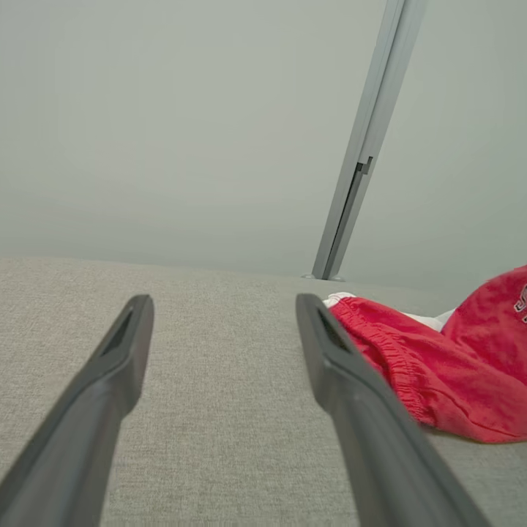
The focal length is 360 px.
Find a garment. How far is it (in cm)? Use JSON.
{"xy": [501, 379], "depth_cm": 26.0}
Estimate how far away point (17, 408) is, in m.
0.23
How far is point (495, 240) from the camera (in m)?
0.79
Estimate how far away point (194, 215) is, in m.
0.70
